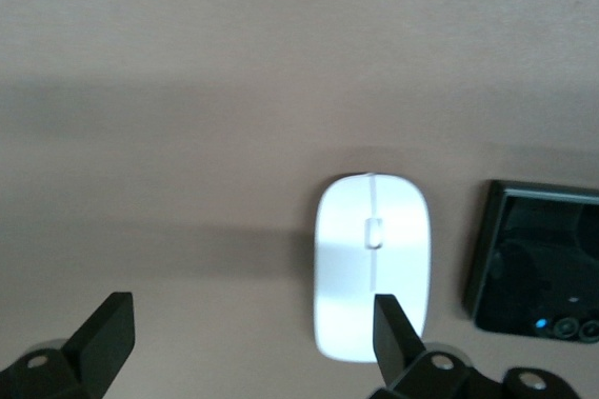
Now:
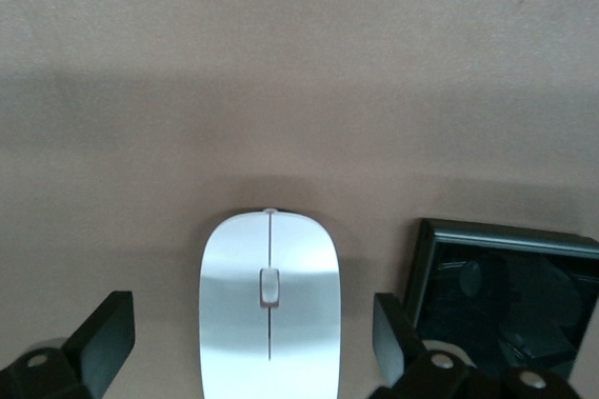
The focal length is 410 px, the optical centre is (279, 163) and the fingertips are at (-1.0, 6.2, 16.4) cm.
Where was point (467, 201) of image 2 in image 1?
[529, 165]
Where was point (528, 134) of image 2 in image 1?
[582, 109]
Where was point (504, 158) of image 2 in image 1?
[561, 129]
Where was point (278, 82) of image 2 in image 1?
[377, 71]
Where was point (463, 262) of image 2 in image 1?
[528, 212]
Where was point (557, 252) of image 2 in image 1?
out of view
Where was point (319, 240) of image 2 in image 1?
[412, 197]
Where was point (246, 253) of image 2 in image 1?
[354, 207]
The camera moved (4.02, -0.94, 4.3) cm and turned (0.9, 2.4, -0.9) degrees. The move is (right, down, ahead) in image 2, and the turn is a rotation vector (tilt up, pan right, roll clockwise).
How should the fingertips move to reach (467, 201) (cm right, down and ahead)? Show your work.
Match in image 1: (529, 165)
Lens distortion: small
With the camera's turn undone = (529, 165) rotated by (-0.9, -2.4, 0.9) degrees = (506, 175)
Parallax in x = 506 - 467 = 39 px
Pixels from centre = 506 - 279 = 227 px
Depth = (focal length * move right - pixels from centre * move ahead) / parallax = (410 * 4.02 - 227 * 4.3) / 39 = (1648.2 - 976.1) / 39 = 672.1 / 39 = 17.2 cm
Right of the camera = (x - centre x) * depth / focal length = (467 - 279) * 17.2 / 410 = 7.9 cm
Down from the camera = (y - centre y) * depth / focal length = (201 - 163) * 17.2 / 410 = 1.6 cm
Offset = (right, down, depth) - fingertips = (7.9, 1.6, 17.2) - (-1.0, 6.2, 16.4) = (8.9, -4.6, 0.8) cm
Between the fingers? no
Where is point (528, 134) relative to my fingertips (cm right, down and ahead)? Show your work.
Match in image 1: (582, 109)
Lens distortion: small, but there's too little parallax to triangulate reliably
Estimated depth ~ 15.7 cm
Right of the camera ~ 9.7 cm
Down from the camera ~ -1.1 cm
Offset = (right, down, depth) - fingertips = (9.7, -1.1, 15.7) - (-1.0, 6.2, 16.4) = (10.7, -7.3, -0.7) cm
Between the fingers? no
